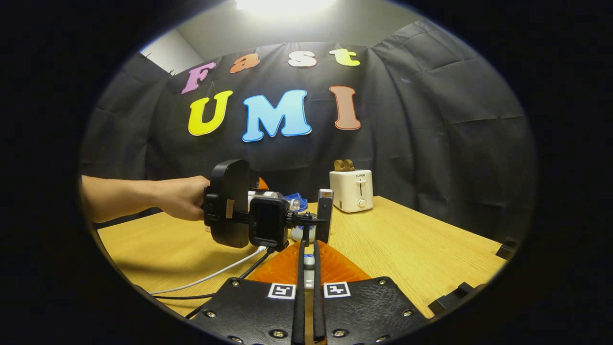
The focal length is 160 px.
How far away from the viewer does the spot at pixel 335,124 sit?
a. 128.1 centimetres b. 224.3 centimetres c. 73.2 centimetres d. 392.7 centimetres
c
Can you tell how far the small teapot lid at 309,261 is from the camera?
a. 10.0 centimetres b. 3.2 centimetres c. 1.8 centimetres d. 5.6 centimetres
a
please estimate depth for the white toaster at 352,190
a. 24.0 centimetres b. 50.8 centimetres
b
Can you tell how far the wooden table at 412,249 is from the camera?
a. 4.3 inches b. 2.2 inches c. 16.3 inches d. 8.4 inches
d
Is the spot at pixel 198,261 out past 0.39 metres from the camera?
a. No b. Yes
a
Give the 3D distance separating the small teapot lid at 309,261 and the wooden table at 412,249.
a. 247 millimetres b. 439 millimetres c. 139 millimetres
a
